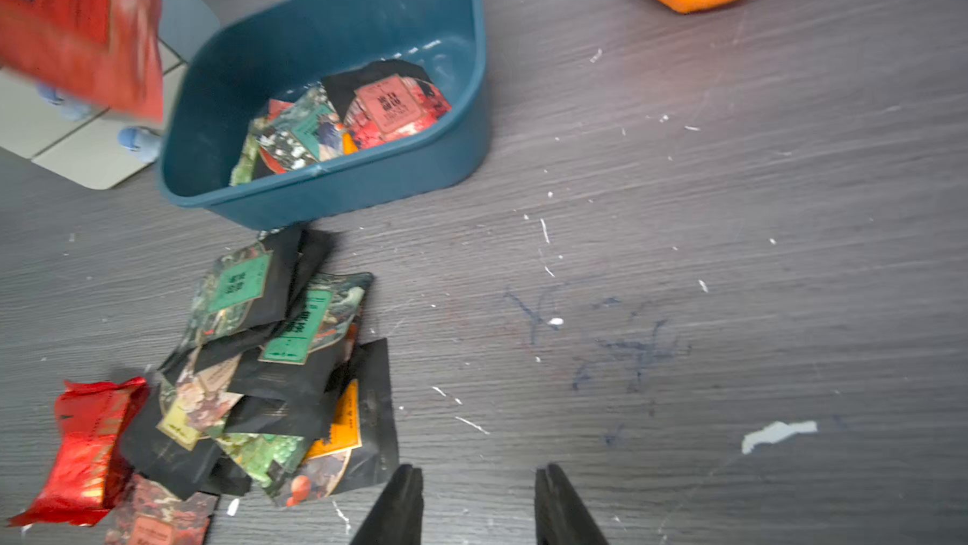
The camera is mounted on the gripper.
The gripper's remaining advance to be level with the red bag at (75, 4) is 15 centimetres.
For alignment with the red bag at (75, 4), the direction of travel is left.
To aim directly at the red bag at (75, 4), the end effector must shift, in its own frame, up.
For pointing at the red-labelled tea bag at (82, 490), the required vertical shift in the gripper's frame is down.
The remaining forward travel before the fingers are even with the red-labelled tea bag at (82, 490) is 8 centimetres.
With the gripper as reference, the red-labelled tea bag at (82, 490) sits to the left.
